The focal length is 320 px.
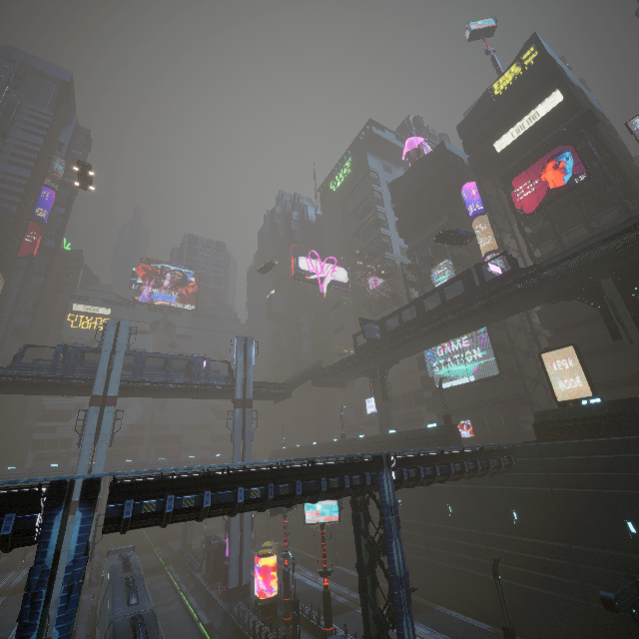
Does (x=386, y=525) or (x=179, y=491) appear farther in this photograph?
(x=386, y=525)

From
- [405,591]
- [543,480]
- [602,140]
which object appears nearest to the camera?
[405,591]

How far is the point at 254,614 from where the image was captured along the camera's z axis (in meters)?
25.2

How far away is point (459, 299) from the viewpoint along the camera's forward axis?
99.5ft

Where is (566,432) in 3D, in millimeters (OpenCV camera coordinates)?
(16629, 7626, 21500)

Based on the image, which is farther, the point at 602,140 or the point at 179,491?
the point at 602,140

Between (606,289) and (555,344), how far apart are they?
6503mm

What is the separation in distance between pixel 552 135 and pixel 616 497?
3538cm

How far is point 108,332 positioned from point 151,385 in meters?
7.11

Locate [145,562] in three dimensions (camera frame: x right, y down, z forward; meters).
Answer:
(-27.49, 38.36, 50.41)

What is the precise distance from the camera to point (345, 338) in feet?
233

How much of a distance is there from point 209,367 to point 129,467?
136 ft

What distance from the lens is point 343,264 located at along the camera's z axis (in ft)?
250

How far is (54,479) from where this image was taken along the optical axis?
10.0m

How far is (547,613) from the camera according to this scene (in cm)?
2066

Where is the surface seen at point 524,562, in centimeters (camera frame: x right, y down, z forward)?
(1413, 1674, 2200)

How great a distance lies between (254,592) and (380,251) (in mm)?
56880

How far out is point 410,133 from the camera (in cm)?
5825

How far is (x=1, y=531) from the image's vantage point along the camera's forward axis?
31.0ft

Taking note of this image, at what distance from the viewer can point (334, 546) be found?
3928cm

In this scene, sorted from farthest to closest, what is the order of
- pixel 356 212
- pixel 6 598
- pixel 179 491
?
1. pixel 356 212
2. pixel 6 598
3. pixel 179 491

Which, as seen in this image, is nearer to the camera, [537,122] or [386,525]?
[386,525]

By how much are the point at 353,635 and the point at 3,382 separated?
1430 inches
